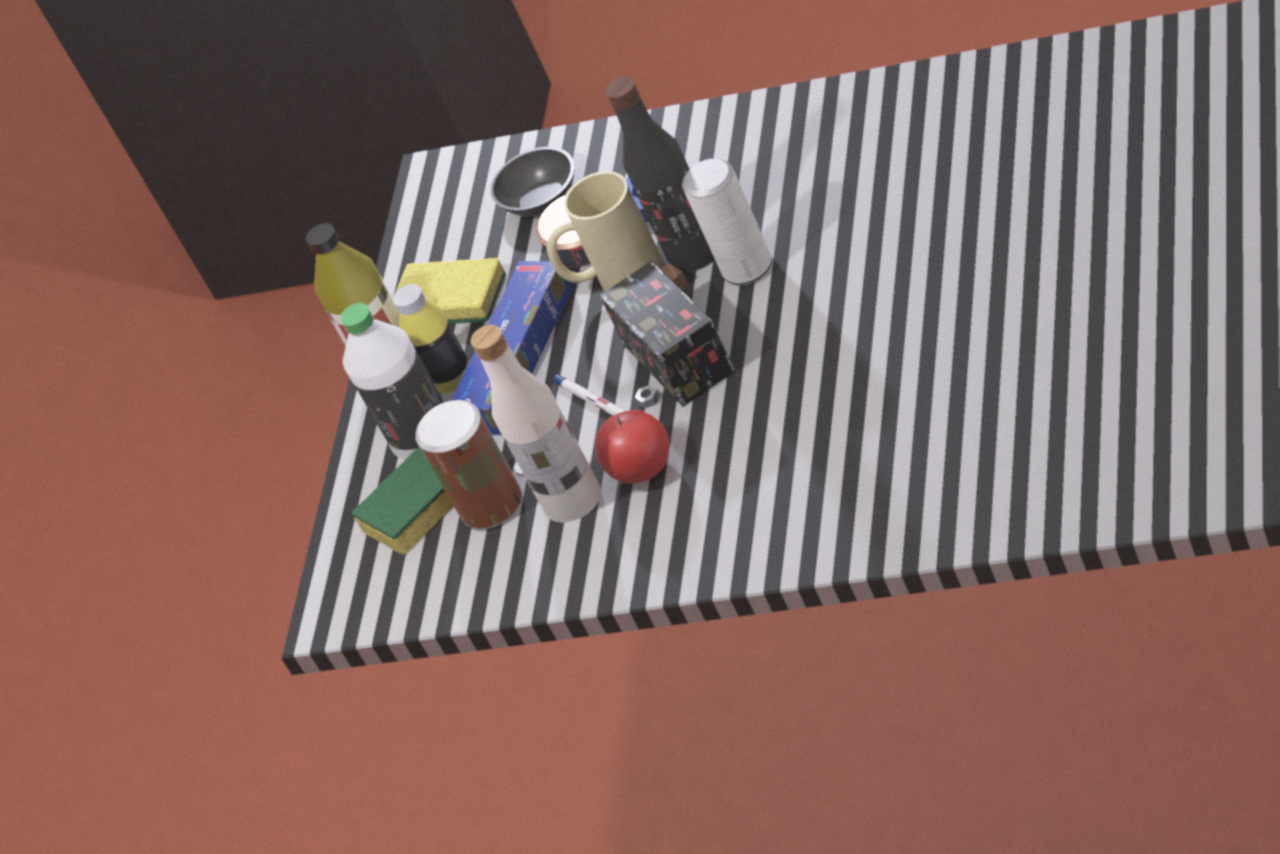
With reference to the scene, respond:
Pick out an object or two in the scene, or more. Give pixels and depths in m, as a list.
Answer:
- can [727,221]: 3.336 m
- pen [587,395]: 3.355 m

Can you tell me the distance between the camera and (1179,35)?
135.29 inches

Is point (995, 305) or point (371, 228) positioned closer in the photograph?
point (995, 305)

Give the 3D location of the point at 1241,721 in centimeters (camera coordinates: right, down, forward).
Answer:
(69.6, 34.1, 390.3)

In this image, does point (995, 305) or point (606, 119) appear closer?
point (995, 305)

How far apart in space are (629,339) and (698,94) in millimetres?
1736

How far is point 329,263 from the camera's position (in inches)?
132.34

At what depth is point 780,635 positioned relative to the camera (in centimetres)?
423.8

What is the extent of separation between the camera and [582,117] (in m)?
5.089

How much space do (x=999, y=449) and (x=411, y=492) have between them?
59.1 centimetres

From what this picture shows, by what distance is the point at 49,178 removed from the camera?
5453 mm

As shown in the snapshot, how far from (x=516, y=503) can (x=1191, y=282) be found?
2.239 ft

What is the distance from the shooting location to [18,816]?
4480mm

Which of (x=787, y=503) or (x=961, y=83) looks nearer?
(x=787, y=503)

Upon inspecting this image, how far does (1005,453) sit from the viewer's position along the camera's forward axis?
3.122 meters

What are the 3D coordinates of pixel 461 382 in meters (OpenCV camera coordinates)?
(-0.179, -0.045, 3.387)

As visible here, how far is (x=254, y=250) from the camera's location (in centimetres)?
499.5

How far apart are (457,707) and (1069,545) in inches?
58.44
